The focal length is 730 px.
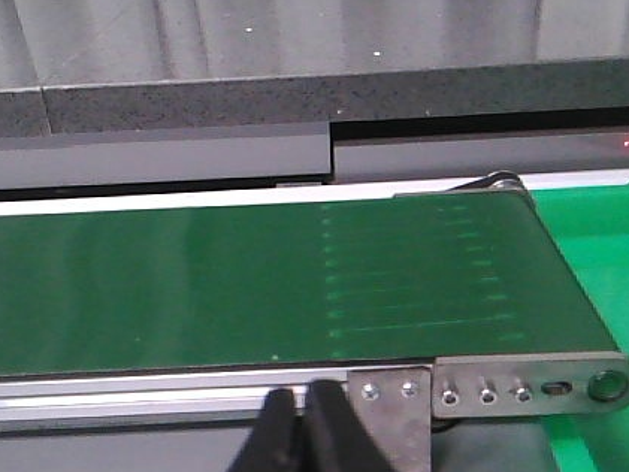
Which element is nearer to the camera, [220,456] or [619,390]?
[619,390]

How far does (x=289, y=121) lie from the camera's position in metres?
0.582

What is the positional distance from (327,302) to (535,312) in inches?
3.55

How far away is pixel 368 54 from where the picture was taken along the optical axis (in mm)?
610

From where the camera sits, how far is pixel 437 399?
297 millimetres

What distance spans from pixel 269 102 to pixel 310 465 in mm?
503

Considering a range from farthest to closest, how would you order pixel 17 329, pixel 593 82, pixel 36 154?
pixel 36 154 > pixel 593 82 > pixel 17 329

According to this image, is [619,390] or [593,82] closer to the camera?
[619,390]

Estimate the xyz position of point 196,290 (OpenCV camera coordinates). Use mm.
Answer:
(-56, 26, 348)

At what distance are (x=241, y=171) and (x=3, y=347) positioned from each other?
12.94 inches

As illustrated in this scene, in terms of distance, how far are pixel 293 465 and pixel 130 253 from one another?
0.310 m

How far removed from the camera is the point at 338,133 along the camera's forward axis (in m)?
0.608

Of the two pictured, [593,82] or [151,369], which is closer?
[151,369]

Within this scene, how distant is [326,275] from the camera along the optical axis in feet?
1.162

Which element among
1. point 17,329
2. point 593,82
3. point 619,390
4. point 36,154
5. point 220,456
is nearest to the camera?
point 619,390

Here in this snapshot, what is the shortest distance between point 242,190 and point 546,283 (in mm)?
332

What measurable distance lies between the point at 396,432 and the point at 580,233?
0.861 ft

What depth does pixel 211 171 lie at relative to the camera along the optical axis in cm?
61.8

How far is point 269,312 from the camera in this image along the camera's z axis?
1.078 feet

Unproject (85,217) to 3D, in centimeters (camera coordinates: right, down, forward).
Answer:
(-13.2, -1.1, 42.2)

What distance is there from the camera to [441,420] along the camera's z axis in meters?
0.315

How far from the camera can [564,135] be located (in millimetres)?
607

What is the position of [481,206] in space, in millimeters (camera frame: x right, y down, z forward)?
(93, -16, 411)
